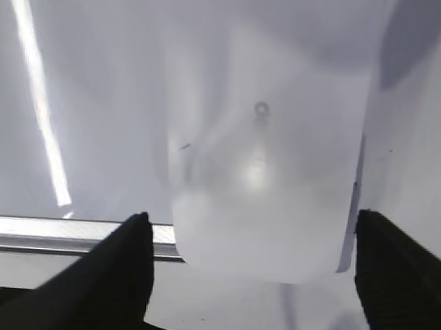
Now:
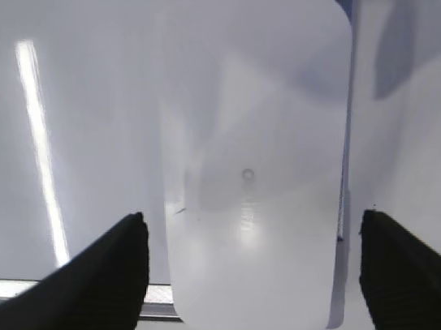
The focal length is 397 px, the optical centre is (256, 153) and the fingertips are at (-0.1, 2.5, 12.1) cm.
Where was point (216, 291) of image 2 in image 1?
[221, 235]
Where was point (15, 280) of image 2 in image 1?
[14, 217]
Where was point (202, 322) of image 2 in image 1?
[205, 263]
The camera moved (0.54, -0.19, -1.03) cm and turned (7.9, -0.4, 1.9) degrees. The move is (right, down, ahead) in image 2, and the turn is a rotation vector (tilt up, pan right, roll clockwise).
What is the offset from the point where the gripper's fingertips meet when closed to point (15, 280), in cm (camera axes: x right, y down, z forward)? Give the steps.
Same point in image 1: (14, 217)
Lens distortion: small
With the camera's turn undone = (14, 217) rotated by (-7.9, 0.4, -1.9) degrees = (13, 283)
Parallax in y = 283 - 280 = 3 px, too small to triangulate
Depth by eye ~ 21.0 cm
Right of the camera = (x - centre x) * depth / focal length = (15 - 256) * 21.0 / 397 = -12.7 cm
Down from the camera = (y - centre y) * depth / focal length = (280 - 153) * 21.0 / 397 = 6.7 cm
Offset = (right, down, depth) - fingertips = (-12.7, 6.7, 21.0) - (-0.1, 2.5, 12.1) = (-12.6, 4.2, 8.9) cm
Between the fingers? no
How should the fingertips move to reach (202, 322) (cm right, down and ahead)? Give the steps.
Same point in image 1: (205, 263)
Lens distortion: small
With the camera's turn undone = (205, 263) rotated by (-7.9, 0.4, -1.9) degrees = (210, 326)
Parallax in x = 210 - 202 = 8 px, too small to triangulate
Depth by eye ~ 17.1 cm
Right of the camera = (x - centre x) * depth / focal length = (202 - 256) * 17.1 / 397 = -2.3 cm
Down from the camera = (y - centre y) * depth / focal length = (322 - 153) * 17.1 / 397 = 7.3 cm
Offset = (right, down, depth) - fingertips = (-2.3, 7.3, 17.1) - (-0.1, 2.5, 12.1) = (-2.2, 4.8, 5.0) cm
Between the fingers? no
